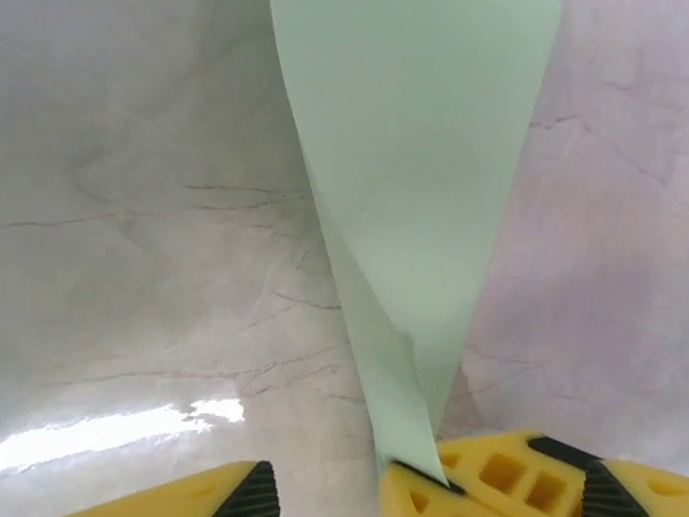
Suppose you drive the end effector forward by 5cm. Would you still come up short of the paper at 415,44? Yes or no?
yes
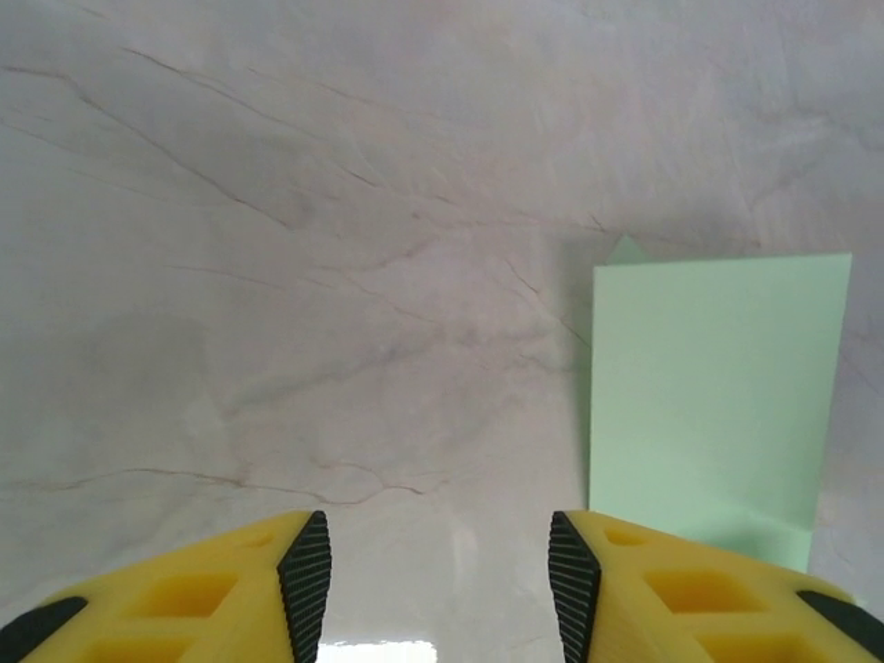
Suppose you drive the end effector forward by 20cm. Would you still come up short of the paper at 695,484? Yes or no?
no
